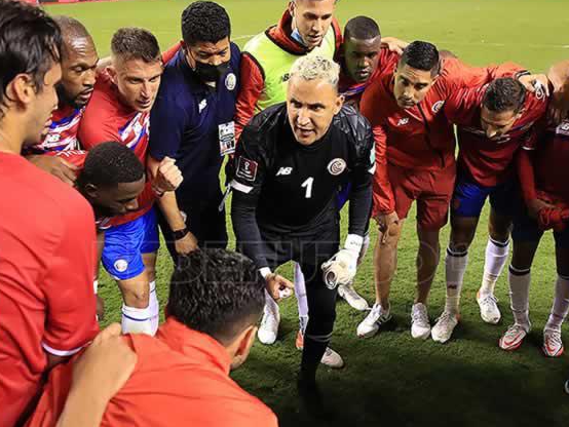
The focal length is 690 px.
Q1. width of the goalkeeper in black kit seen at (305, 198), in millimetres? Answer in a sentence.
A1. The true width of the goalkeeper in black kit seen at (305, 198) is 498 mm.

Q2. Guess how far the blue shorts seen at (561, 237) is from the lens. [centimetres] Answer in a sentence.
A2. In this image, the depth of the blue shorts seen at (561, 237) is roughly 292.9 cm.

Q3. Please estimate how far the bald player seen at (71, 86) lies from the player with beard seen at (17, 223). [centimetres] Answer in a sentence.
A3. The bald player seen at (71, 86) and the player with beard seen at (17, 223) are 171.9 cm apart.

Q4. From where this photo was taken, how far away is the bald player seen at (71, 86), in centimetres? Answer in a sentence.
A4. The estimated depth of the bald player seen at (71, 86) from the camera is 260.8 cm.

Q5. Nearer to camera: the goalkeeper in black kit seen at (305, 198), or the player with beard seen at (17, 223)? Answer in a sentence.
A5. Looking at the goalkeeper in black kit seen at (305, 198) and the player with beard seen at (17, 223), what sits nearer the lens is the player with beard.

